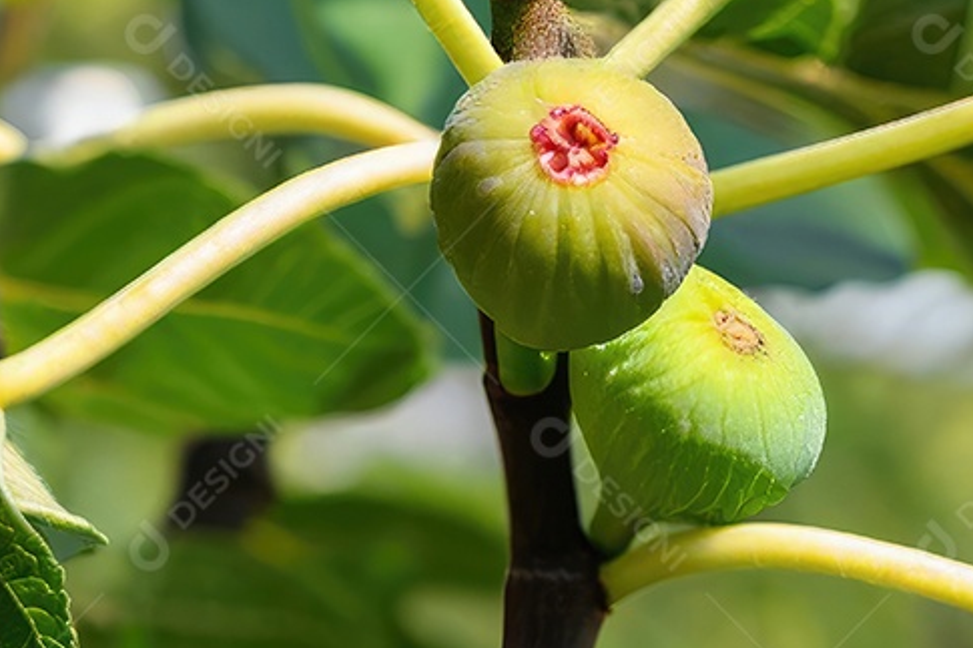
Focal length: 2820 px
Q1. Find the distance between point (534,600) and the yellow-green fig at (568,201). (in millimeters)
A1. 70 millimetres.

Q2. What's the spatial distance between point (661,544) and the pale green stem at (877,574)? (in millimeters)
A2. 30 millimetres.

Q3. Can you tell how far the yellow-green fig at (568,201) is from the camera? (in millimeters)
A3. 356 millimetres.

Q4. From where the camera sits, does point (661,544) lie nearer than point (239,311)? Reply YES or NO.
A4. YES.

